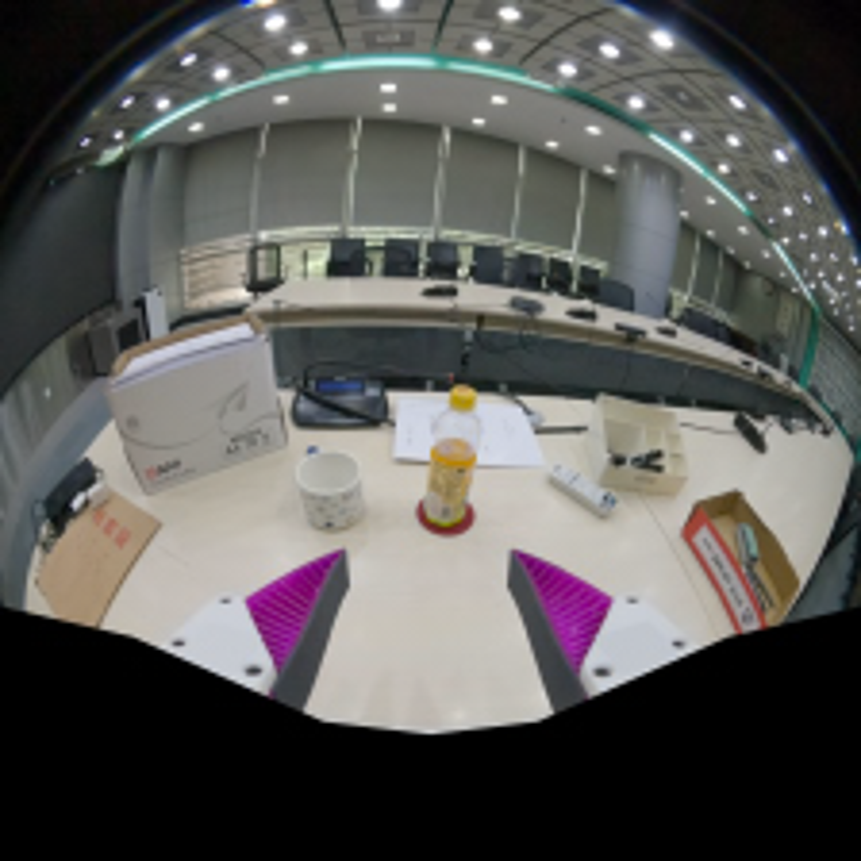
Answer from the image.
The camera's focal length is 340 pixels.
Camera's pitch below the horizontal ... 34 deg
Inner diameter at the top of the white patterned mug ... 0.085 meters
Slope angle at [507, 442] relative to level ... 2 deg
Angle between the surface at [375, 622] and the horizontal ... 0 deg
